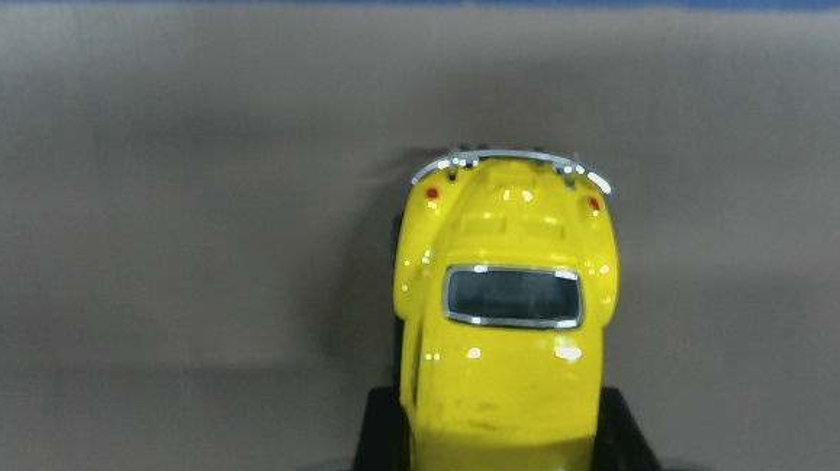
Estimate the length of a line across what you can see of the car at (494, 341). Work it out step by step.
True size ≈ 4.0 cm
Edges: (402, 341), (601, 341)
Apparent size = 601 - 402 = 199 px
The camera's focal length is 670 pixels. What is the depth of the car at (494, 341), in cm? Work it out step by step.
Depth = focal length · true size / apparent size = 670 · 4.0 / 199 = 13.5 cm
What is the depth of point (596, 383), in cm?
13.3
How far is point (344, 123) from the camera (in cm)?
15.0
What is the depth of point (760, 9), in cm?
14.5
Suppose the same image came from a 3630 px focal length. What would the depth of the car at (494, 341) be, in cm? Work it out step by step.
Depth = focal length · true size / apparent size = 3630 · 4.0 / 199 = 73.0 cm
